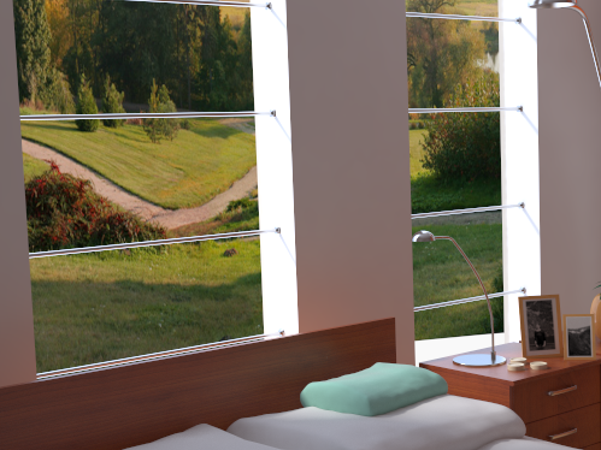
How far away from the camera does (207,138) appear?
18.0 feet

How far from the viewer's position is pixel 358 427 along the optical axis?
2651 mm

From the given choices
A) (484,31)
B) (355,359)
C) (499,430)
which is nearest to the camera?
(499,430)

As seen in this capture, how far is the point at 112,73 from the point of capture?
524cm

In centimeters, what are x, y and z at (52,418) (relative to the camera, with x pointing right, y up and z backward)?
(-61, -48, -262)

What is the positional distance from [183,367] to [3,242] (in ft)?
1.89

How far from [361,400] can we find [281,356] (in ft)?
1.15

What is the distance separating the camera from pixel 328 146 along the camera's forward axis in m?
3.45

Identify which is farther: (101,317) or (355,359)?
(101,317)

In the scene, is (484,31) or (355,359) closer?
(355,359)

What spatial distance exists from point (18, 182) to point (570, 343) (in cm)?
168

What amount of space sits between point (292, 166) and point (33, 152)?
2087mm

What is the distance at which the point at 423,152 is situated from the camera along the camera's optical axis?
5959mm

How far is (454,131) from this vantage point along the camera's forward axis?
19.7 feet

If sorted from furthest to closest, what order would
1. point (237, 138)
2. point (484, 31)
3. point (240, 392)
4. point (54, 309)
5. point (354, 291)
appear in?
1. point (484, 31)
2. point (237, 138)
3. point (54, 309)
4. point (354, 291)
5. point (240, 392)

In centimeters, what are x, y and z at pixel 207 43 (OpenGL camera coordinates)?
(-47, 92, -547)

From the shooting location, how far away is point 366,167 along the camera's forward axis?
11.7 ft

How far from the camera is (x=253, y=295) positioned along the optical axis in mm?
5658

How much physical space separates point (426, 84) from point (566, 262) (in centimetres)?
198

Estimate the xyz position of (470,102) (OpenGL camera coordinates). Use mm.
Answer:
(955, 686, -6019)

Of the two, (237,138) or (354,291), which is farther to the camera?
(237,138)

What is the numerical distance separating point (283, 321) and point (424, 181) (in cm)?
268

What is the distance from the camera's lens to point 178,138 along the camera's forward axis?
17.8 feet
